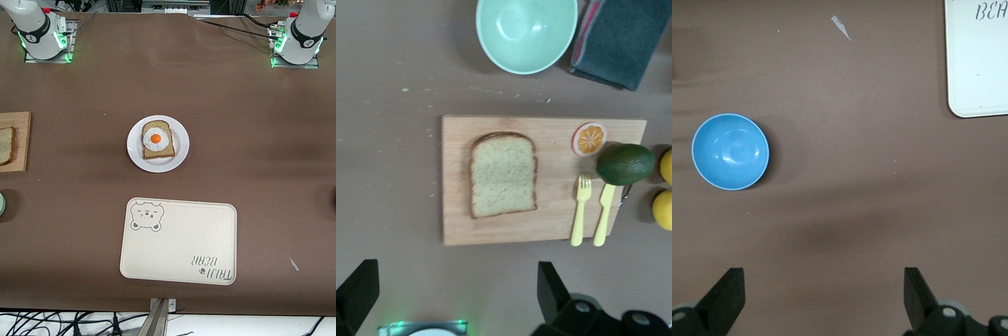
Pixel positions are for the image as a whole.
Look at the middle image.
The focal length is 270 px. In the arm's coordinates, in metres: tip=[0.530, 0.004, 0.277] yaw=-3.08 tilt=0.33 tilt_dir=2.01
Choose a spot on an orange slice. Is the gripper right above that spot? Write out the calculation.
Orange slice: at (588, 138)
Where the gripper would land: (446, 137)
Error right in the picture: about 0.225 m
Error up in the picture: about -0.013 m
Picture right, in the arm's axes = (cos(yaw), sin(yaw)) = (cos(-3.08), sin(-3.08)) = (-0.998, -0.062)
Picture up, in the arm's axes = (-sin(yaw), cos(yaw)) = (0.062, -0.998)
Move = error right * picture right + error up * picture up = 0.225 * (-0.998, -0.062) + (-0.013) * (0.062, -0.998) = (-0.225, -0.001) m
New position = tip + move = (0.530, 0.004) + (-0.225, -0.001) = (0.305, 0.003) m
Distance to move = sqrt((-0.225)^2 + (-0.001)^2) = 0.225 m
Lined up (within 0.02 m)? 0.225 >= 0.02, so no
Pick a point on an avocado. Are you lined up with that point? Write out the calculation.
Avocado: at (624, 162)
Where the gripper would land: (446, 137)
Error right in the picture: about 0.258 m
Error up in the picture: about -0.036 m
Picture right, in the arm's axes = (cos(yaw), sin(yaw)) = (cos(-3.08), sin(-3.08)) = (-0.998, -0.062)
Picture up, in the arm's axes = (-sin(yaw), cos(yaw)) = (0.062, -0.998)
Move = error right * picture right + error up * picture up = 0.258 * (-0.998, -0.062) + (-0.036) * (0.062, -0.998) = (-0.260, 0.020) m
New position = tip + move = (0.530, 0.004) + (-0.260, 0.020) = (0.270, 0.024) m
Distance to move = sqrt((-0.260)^2 + 0.020^2) = 0.261 m
Lined up (within 0.02 m)? 0.261 >= 0.02, so no
